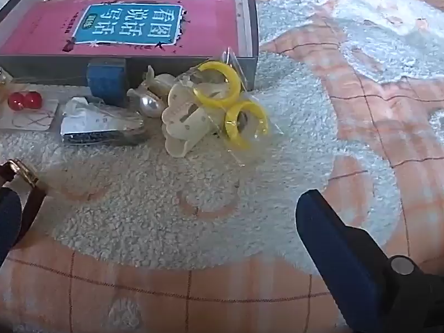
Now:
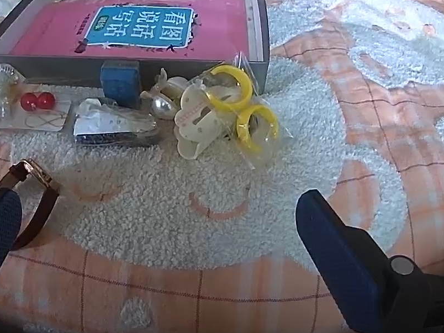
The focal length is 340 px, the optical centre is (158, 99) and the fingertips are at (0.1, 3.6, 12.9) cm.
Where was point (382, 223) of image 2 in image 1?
[375, 220]
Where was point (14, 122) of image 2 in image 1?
[1, 122]
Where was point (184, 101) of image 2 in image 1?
[172, 98]
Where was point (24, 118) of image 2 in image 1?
[11, 118]
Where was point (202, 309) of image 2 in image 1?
[191, 310]
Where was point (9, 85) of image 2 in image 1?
out of view
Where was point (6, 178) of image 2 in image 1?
out of view
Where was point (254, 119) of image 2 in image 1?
[243, 115]
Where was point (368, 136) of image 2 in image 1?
[360, 132]
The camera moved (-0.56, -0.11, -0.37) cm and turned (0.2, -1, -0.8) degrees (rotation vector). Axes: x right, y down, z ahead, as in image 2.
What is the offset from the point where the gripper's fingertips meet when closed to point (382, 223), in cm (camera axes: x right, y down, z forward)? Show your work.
In image 1: (375, 220)
Lens distortion: too large to triangulate
Depth by eye ≈ 18.8 cm
Right of the camera ≈ 15.6 cm
Down from the camera ≈ 8.6 cm
From the fingertips = (right, down, depth) − fingertips = (15.6, 8.6, 18.8) − (0.1, 3.6, 12.9) = (15.5, 5.0, 5.9) cm
If I closed now, would that point be between the fingertips? no
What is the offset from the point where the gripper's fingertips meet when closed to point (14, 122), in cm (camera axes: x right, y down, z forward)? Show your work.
In image 1: (1, 122)
Lens distortion: too large to triangulate
Depth by eye ≈ 28.8 cm
Right of the camera ≈ -13.1 cm
Down from the camera ≈ 2.0 cm
From the fingertips = (right, down, depth) − fingertips = (-13.1, 2.0, 28.8) − (0.1, 3.6, 12.9) = (-13.2, -1.6, 15.9) cm
If I closed now, would that point be between the fingertips? no
